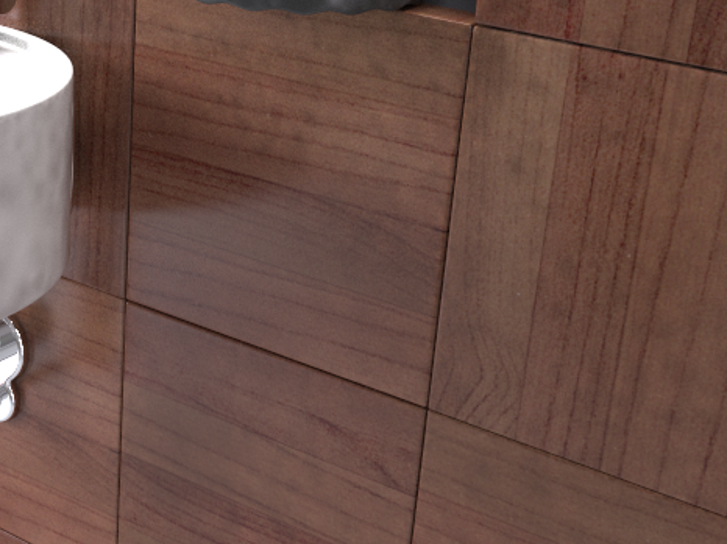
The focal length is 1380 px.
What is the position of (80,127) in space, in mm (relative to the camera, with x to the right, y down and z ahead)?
(-257, -132, 1239)

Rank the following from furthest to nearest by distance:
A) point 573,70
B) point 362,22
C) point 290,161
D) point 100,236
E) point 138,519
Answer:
point 138,519
point 100,236
point 290,161
point 362,22
point 573,70

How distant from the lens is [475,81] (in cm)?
103

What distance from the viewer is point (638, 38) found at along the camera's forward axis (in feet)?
3.13

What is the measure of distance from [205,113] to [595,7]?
0.36m

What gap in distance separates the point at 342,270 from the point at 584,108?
0.83ft

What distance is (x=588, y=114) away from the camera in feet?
3.25

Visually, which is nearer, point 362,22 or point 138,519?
point 362,22

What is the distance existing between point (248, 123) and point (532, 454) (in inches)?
13.8

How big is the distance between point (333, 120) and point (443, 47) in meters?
0.12

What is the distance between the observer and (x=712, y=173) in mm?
957

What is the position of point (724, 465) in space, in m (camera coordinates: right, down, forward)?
(0.25, 0.14, 1.02)

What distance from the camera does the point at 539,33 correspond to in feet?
3.25

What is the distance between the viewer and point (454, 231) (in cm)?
107

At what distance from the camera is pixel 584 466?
1.08 metres

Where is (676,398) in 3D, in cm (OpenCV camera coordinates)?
(22, 9, 102)

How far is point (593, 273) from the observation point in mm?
1024

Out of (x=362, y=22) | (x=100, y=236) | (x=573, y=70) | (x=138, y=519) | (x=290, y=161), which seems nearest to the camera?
(x=573, y=70)

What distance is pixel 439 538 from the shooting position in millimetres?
1166

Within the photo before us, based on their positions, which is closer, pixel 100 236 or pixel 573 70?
pixel 573 70

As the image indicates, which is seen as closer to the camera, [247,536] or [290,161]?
[290,161]

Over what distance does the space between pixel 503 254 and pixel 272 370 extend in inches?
10.1

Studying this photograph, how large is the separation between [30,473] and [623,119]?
75cm
